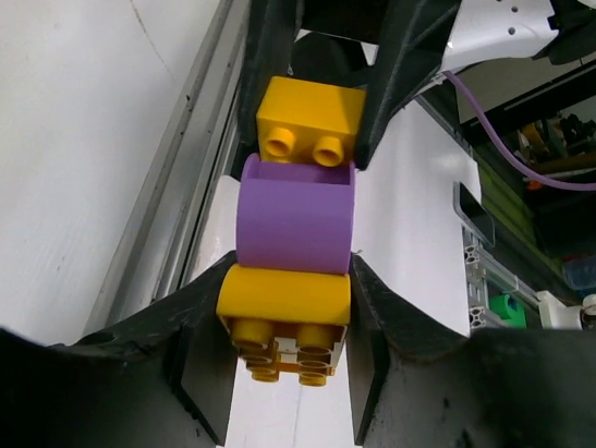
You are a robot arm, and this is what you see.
Find which of the spot at [367, 40] and the spot at [385, 305] lies farther from the camera. Answer: the spot at [367, 40]
Estimate depth: the spot at [7, 32]. I need it in inches. A rough figure will do. Answer: 13in
Depth of the spot at [417, 282] from the viewer in inches? A rough figure will do. Answer: 25in
distance from camera to the spot at [385, 390] in inches? A rough figure will do. Answer: 3in
Depth of the spot at [575, 218] from the viewer in inches? A rough figure will do. Answer: 149in
Length of the straight line joining the spot at [367, 40] and the spot at [385, 390] in inches? A rough figure will do. Answer: 6in
